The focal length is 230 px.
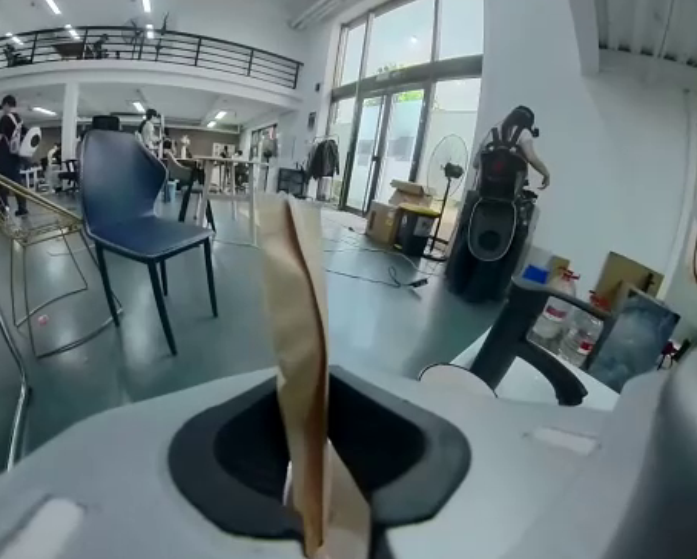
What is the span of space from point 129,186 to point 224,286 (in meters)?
0.77

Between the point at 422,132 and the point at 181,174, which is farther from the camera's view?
the point at 422,132

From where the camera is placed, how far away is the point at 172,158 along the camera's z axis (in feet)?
5.16

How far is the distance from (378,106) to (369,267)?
3.46m

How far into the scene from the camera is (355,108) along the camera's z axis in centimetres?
389.8

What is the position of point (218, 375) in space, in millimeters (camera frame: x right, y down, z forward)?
(-449, 358, 724)

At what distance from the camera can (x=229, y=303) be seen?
113.2cm

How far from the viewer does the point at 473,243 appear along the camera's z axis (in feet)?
5.74

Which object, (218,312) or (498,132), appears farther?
(498,132)

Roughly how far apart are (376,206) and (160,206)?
326.2 centimetres

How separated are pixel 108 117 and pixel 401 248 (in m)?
3.51

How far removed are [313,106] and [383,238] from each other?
382.7cm

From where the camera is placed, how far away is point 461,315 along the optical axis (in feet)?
5.25

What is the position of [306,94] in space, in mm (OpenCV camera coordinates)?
(-861, -4424, 4446)

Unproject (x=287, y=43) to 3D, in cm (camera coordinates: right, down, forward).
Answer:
(-123.8, -577.8, 384.8)

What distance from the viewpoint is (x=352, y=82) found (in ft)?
12.73

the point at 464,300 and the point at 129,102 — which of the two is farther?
the point at 129,102

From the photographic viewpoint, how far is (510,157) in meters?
1.41

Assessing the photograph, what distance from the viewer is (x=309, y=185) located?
5064mm

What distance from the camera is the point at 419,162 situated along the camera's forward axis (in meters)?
3.31

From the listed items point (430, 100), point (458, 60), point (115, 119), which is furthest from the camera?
point (430, 100)

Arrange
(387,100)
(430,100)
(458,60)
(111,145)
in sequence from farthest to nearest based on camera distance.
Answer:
(387,100) > (430,100) > (458,60) > (111,145)

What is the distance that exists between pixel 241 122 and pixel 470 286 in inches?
265.83
